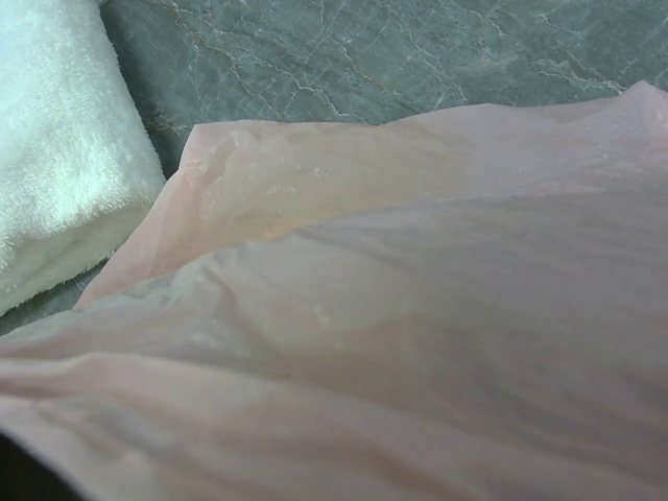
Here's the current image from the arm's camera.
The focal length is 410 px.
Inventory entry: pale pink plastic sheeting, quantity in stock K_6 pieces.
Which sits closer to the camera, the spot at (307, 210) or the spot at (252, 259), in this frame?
The spot at (252, 259) is closer to the camera.
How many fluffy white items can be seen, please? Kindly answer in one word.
One
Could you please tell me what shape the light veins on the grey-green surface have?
The veins are thin, irregular, branching lines.
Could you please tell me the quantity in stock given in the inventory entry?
The quantity in stock is K_6 pieces.
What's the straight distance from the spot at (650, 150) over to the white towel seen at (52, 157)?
roughly 10.3 inches
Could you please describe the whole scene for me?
A pale pink, thin, wrinkled sheet that looks like plastic fills most of the view. A fluffy white towel-like item lies at the left, and both rest on a grey-green surface with a veined, marble-like pattern.
